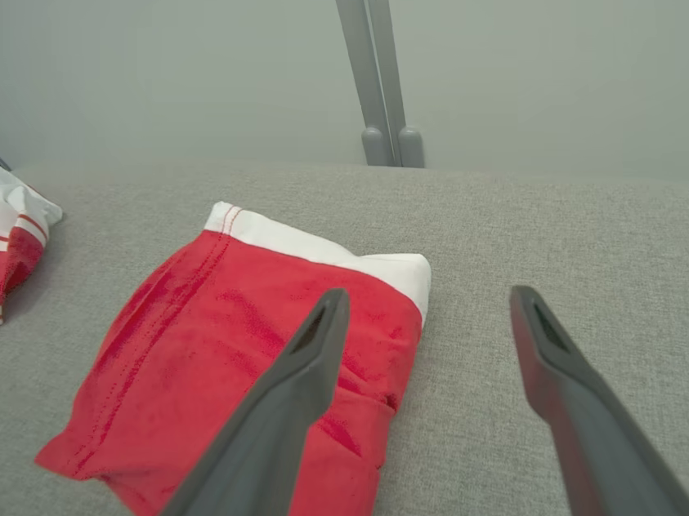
What's the camera depth reading for pixel [427, 233] (centimetres)? Round it. Spell it out.
=> thirty centimetres
Which of the folded red cloth at [234, 343] and pixel [565, 157] is at the front, depth-wise?
=> the folded red cloth at [234, 343]
Work out how far pixel [337, 418] is from the camera's viewpoint. (in centimetres) Round it. Spell it out.
=> eighteen centimetres
Compute the depth of pixel [391, 460] in camera coordinates. (in centimetres) Round it. Spell it out.
=> nineteen centimetres
